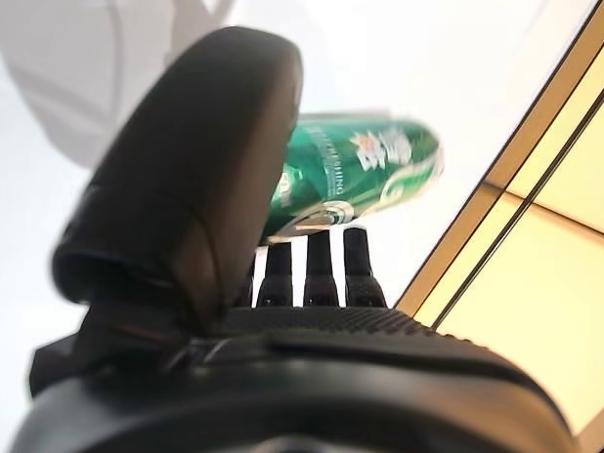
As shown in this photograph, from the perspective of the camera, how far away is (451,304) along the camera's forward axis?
1.598 ft

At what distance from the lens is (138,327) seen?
50mm

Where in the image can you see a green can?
(357, 179)

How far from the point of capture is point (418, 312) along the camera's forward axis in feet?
1.684

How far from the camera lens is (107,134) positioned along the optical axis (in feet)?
0.404

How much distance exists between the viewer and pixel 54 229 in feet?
0.422

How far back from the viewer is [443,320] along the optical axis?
0.496 meters

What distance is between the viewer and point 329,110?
19.5 cm

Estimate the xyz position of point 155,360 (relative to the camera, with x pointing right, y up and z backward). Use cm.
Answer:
(-2.5, -2.3, -4.9)

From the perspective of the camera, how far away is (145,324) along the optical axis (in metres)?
0.050
